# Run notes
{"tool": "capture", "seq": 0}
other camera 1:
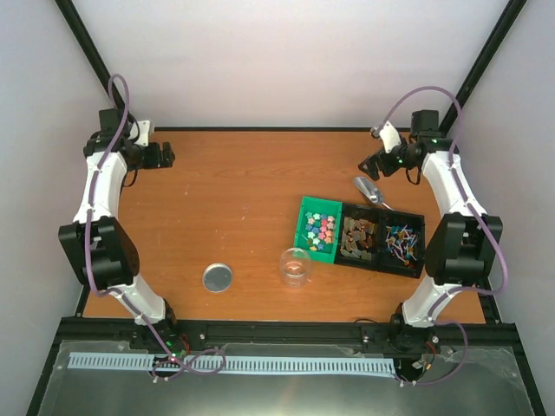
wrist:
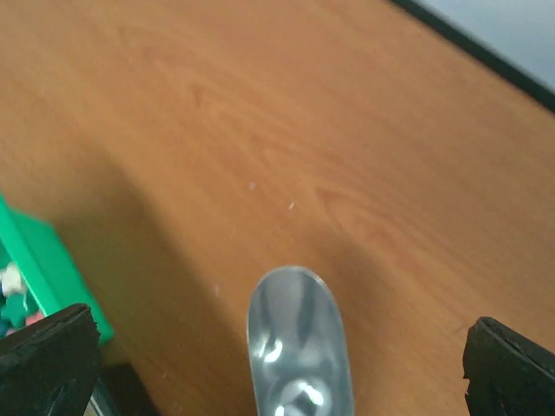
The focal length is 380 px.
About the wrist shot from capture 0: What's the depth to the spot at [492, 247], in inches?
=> around 11.6 inches
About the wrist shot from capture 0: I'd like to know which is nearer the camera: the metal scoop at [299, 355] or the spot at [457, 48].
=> the metal scoop at [299, 355]
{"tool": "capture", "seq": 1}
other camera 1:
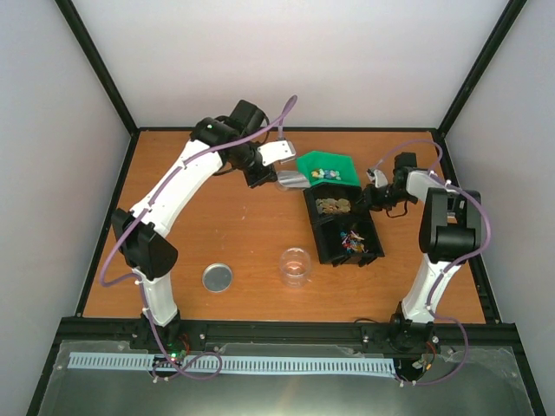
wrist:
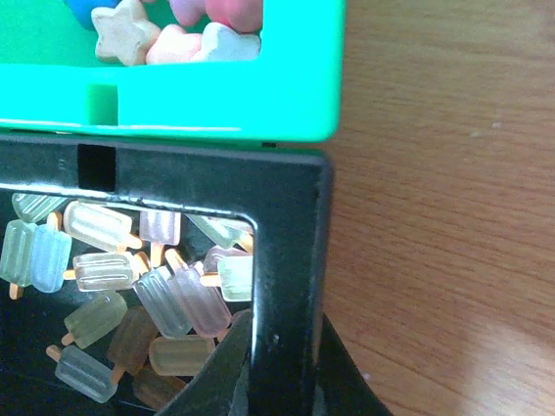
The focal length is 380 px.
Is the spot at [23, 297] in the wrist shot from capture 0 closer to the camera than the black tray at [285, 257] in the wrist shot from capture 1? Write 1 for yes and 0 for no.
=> 0
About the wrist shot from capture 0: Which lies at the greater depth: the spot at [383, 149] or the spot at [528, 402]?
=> the spot at [383, 149]
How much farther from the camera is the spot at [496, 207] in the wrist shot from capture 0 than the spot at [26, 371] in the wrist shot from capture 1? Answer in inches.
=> 5.3 inches
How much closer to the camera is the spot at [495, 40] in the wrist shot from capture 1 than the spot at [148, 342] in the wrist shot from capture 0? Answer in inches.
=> 7.1 inches
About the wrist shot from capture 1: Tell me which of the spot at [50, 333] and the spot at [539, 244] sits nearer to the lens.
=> the spot at [539, 244]
